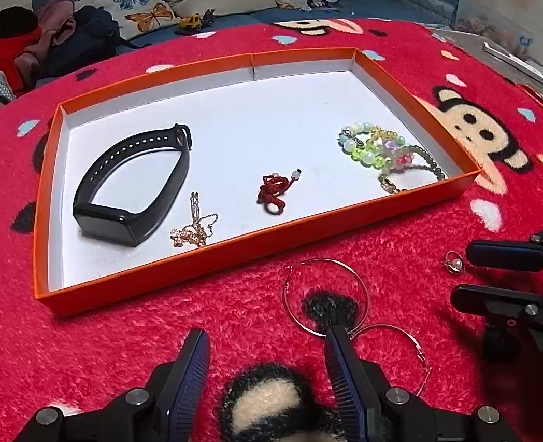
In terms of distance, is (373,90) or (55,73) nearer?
(373,90)

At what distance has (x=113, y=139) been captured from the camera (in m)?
0.237

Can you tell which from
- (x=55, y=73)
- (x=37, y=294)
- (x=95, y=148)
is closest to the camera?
(x=37, y=294)

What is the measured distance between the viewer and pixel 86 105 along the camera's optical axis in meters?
0.239

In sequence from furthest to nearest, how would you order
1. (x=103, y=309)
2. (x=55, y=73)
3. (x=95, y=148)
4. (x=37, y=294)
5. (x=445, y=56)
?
1. (x=55, y=73)
2. (x=445, y=56)
3. (x=95, y=148)
4. (x=103, y=309)
5. (x=37, y=294)

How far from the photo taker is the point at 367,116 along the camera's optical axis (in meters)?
0.270

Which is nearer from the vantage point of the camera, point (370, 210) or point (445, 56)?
point (370, 210)

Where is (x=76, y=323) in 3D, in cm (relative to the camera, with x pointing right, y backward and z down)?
(-11.3, -15.1, 5.7)

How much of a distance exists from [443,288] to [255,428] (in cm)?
13.8

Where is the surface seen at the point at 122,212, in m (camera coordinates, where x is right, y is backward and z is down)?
(-0.084, -0.165, -0.006)

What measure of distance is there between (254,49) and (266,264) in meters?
0.287

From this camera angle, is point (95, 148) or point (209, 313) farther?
point (95, 148)

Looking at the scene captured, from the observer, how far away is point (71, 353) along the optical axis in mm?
141

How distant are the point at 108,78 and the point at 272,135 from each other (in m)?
0.228

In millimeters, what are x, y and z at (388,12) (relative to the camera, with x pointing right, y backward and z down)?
(678, -1486, -1237)

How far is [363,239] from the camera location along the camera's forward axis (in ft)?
0.640

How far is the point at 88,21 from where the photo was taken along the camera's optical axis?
1.004 meters

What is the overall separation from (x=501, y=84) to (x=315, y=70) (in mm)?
313

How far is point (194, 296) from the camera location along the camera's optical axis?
16.6 centimetres

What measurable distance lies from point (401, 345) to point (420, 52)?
419 mm

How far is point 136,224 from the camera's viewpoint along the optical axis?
169 millimetres

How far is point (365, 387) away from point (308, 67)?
0.994 ft

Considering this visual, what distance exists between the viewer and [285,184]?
20.3cm
